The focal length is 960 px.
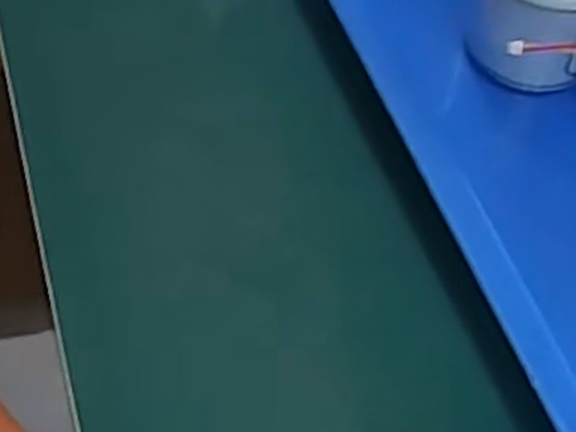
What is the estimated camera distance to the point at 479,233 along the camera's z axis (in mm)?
342

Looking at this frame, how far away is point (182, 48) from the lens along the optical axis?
42.2 cm

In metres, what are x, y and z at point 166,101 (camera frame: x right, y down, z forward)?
(-0.051, -0.047, 0.409)

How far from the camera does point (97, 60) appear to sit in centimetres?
42.6

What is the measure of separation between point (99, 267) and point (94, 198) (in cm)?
3.3

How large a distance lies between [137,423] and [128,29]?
0.18m

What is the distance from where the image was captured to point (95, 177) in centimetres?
39.5

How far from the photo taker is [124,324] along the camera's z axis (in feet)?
1.17

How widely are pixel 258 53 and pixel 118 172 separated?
0.08 m

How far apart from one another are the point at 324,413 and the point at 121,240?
10.6cm

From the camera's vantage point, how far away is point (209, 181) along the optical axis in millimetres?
388

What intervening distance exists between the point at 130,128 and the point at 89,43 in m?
0.05

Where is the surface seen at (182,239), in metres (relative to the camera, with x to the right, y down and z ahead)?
(-0.041, 0.009, 0.374)

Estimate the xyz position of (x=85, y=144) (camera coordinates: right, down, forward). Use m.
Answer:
(-0.084, -0.029, 0.405)

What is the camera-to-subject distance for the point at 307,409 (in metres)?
0.34

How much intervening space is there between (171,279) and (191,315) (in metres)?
0.02

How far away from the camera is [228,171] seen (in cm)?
38.8

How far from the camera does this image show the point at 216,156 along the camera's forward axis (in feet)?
1.29
